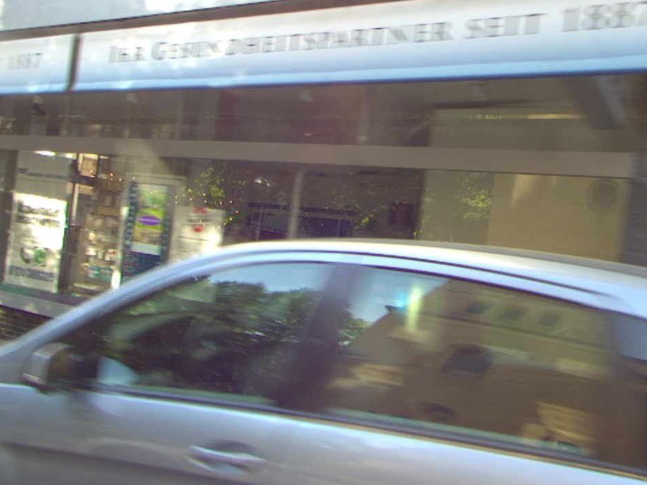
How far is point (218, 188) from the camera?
277 inches

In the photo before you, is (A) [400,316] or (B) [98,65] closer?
(A) [400,316]

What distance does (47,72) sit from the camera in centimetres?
556

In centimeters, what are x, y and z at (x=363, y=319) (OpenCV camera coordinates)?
(12, 23, 207)

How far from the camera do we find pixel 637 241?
4733 millimetres

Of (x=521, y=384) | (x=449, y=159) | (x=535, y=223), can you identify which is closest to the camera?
(x=521, y=384)

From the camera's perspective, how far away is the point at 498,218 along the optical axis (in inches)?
234

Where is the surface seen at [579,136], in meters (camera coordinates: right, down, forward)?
(2.08, -0.83, 5.62)

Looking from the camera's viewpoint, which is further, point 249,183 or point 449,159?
point 249,183

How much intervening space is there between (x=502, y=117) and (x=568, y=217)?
40.7 inches

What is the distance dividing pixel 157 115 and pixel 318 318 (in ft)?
24.2

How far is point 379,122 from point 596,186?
259 cm

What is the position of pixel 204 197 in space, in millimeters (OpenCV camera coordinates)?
(-1223, -439, 6965)

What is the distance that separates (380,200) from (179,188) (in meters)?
4.73

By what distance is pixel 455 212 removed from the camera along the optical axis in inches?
242

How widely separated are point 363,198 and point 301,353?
8062mm

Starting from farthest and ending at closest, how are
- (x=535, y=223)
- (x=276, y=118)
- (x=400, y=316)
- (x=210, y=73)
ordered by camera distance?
(x=276, y=118) > (x=535, y=223) > (x=210, y=73) > (x=400, y=316)

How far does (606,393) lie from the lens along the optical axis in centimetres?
297

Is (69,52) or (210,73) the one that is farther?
(69,52)

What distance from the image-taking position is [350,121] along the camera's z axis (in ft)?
24.8

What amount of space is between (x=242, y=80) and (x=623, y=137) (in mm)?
2999

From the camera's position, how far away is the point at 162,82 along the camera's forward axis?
16.0 ft

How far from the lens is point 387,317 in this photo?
216 cm
